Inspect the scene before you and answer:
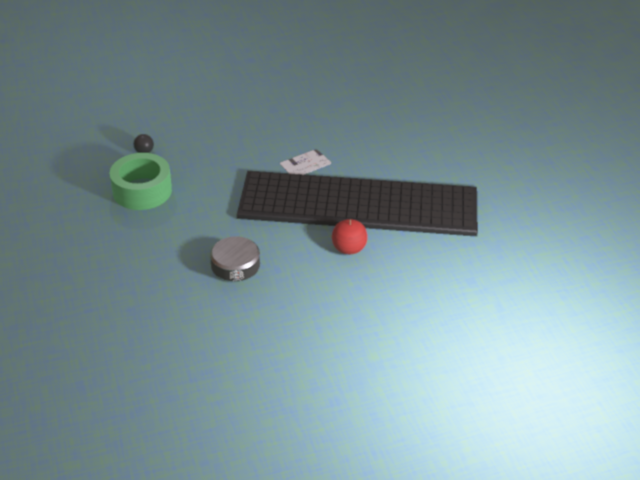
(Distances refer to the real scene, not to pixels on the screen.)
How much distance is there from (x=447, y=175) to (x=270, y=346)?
0.550 m

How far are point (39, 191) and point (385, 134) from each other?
68.1 cm

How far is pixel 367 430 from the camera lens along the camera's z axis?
5.212 feet

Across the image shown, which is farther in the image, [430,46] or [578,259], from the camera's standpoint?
[430,46]

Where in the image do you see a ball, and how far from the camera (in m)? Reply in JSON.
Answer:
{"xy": [143, 143], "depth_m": 2.058}

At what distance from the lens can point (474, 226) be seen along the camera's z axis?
191.6 cm

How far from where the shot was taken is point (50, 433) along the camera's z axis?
1.578 metres

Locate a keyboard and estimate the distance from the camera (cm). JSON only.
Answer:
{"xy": [359, 203], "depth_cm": 195.5}

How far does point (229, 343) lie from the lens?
171.6 cm

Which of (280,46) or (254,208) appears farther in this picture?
(280,46)

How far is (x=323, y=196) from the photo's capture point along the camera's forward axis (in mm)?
1969

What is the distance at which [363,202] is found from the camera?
1.957 m

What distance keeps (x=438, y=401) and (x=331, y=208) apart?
1.520 ft

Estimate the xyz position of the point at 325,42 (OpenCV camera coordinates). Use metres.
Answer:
(0.012, -0.443, 2.402)

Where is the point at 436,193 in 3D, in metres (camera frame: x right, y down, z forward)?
(0.215, -0.086, 1.979)

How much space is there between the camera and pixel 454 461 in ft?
5.080

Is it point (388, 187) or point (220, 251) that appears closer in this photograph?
point (220, 251)

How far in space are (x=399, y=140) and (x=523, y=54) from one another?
43.7 centimetres

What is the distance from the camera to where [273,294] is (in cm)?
180.0
